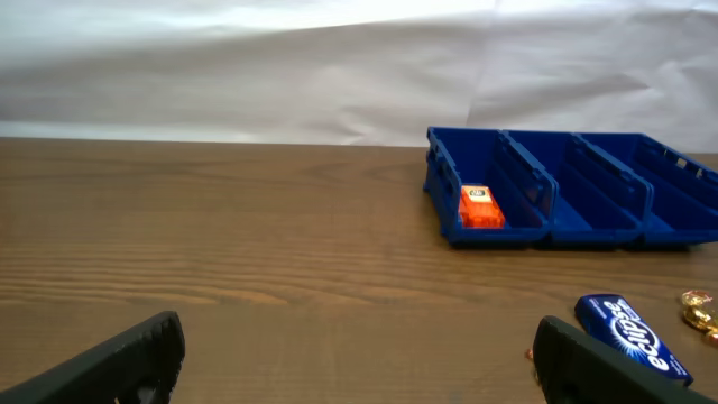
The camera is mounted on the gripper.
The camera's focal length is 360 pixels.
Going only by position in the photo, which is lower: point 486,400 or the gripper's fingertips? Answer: Point 486,400.
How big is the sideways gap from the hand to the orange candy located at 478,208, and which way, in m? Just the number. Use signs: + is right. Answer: 0.121
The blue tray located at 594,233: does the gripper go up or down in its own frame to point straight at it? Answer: down
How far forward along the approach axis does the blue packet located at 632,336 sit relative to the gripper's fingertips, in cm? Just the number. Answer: 14.0
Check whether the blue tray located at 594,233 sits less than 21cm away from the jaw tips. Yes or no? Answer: No.
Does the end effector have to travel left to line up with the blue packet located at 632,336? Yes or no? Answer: No.
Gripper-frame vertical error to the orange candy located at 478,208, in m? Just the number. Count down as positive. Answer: 0.110
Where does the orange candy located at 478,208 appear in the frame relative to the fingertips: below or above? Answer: Above.
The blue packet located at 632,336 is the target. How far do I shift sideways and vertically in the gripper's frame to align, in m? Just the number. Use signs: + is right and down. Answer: (0.202, 0.136)
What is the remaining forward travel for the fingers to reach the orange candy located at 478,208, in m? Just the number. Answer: 0.294
